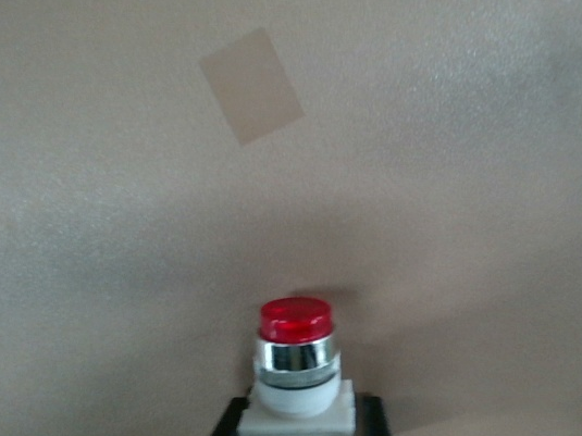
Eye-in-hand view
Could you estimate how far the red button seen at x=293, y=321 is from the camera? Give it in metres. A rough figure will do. ~0.13 metres
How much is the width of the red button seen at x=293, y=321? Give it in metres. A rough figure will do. ~0.02 metres
